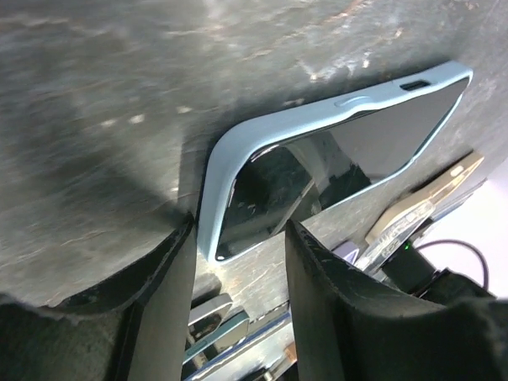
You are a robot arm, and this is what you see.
> Tell me the along-axis distance from the gripper's tips to the phone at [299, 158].
approximately 0.9 cm
> L/R offset to the phone from the tips?
2.2 cm right
